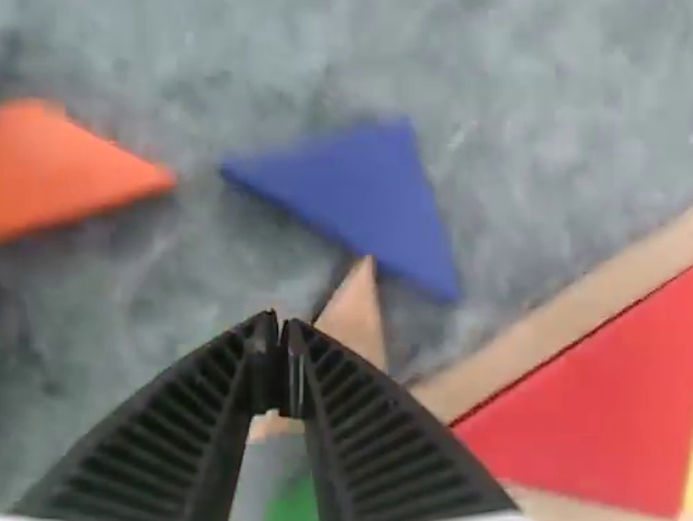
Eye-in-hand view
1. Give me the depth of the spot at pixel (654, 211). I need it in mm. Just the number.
169
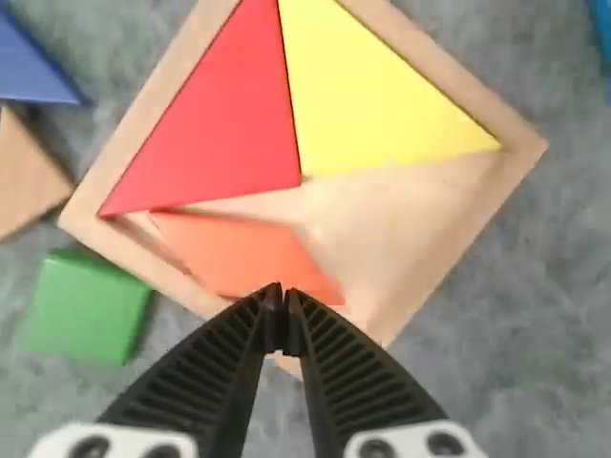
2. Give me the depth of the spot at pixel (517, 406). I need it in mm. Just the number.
178
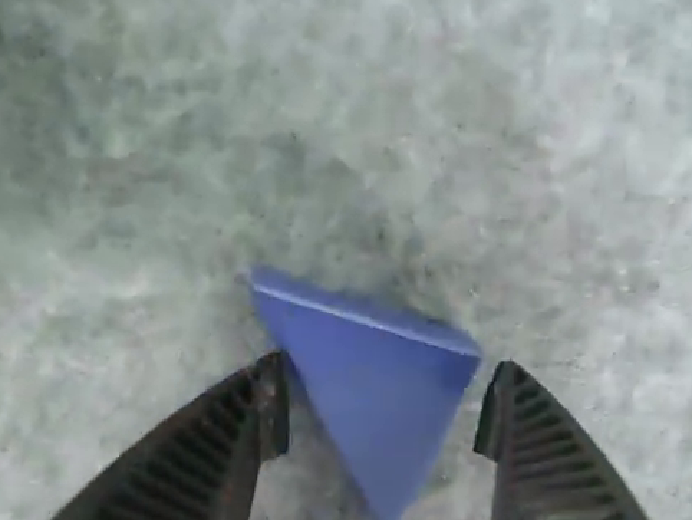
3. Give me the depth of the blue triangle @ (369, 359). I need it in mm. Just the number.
121
